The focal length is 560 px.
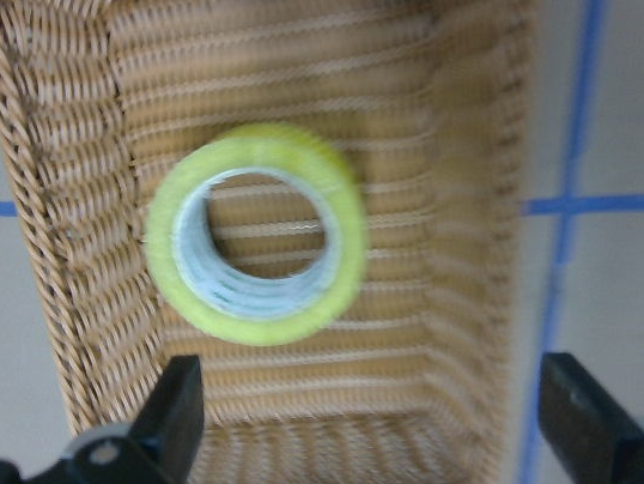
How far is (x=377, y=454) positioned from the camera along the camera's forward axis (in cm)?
35.4

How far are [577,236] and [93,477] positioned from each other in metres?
0.312

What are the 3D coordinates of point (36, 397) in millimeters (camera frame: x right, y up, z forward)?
(-201, -109, 399)

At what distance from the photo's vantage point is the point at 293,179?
268 millimetres

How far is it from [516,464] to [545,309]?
122 mm

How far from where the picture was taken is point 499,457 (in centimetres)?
31.7

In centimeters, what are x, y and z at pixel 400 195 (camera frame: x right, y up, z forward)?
(4.5, 2.6, 31.8)

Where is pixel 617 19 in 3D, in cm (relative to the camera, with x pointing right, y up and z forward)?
(15.7, 11.8, 29.2)

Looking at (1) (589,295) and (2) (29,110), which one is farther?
(1) (589,295)

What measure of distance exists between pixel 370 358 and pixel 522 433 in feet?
0.410

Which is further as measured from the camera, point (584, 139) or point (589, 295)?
point (589, 295)

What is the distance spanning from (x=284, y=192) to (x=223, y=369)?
129 mm

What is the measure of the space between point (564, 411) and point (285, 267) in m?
0.227

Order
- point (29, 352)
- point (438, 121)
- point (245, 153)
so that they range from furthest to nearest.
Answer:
point (29, 352)
point (438, 121)
point (245, 153)

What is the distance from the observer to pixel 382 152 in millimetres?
312

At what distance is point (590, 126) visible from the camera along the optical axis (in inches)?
12.30

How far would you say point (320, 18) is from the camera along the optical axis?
0.293 metres

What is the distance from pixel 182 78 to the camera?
1.016 ft

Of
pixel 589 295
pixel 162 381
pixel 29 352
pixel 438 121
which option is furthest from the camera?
pixel 29 352

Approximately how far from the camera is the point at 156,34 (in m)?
0.302

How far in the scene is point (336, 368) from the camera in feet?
1.190

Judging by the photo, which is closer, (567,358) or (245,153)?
(567,358)

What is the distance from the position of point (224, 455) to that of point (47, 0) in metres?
0.283
